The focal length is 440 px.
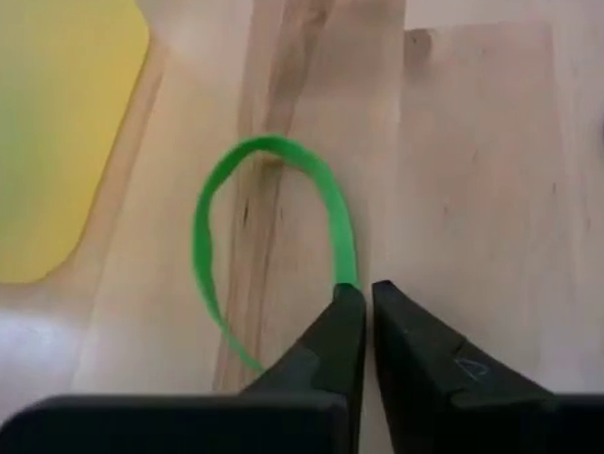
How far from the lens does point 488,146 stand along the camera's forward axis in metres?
0.108

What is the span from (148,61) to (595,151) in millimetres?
141

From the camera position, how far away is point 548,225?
97mm

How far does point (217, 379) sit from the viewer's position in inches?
4.26

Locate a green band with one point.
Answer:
[273,237]

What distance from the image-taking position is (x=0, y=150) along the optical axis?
0.359 feet

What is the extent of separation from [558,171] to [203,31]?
0.397 ft

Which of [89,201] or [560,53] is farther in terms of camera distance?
[89,201]

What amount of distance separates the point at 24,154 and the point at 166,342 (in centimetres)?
6.1

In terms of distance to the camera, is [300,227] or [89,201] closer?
[300,227]

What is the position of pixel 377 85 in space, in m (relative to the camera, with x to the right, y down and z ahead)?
(0.022, -0.041, 0.124)

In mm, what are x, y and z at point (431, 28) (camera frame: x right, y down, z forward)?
(38, -58, 125)

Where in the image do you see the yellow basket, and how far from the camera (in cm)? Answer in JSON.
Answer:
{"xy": [4, 116], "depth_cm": 10.9}

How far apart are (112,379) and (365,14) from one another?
0.128m

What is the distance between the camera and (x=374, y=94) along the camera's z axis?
123 mm

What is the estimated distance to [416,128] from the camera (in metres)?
0.116

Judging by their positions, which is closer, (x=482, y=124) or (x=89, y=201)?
(x=482, y=124)

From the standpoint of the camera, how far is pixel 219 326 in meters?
0.113

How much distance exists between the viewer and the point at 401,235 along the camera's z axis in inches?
4.22
